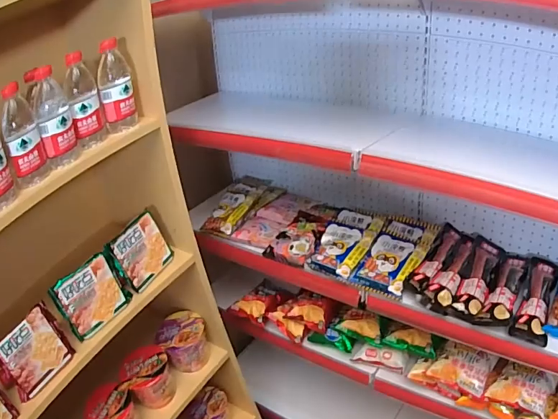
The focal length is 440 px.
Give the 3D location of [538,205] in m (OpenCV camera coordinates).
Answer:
(0.391, -0.018, 0.592)

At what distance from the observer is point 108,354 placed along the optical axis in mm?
1317

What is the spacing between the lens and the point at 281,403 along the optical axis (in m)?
1.564

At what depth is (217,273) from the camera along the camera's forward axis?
184.6 centimetres

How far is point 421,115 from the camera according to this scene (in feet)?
3.379

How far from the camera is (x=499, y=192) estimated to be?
630mm

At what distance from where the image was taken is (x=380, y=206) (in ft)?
4.018

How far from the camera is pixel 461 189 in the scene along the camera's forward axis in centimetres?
68.1

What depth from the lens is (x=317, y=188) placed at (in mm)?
1380

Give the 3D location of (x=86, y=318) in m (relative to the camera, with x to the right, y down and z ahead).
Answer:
(-0.408, 0.191, 0.828)

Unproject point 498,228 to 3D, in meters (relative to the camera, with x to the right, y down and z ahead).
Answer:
(0.543, 0.038, 1.007)

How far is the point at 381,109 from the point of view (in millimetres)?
1091
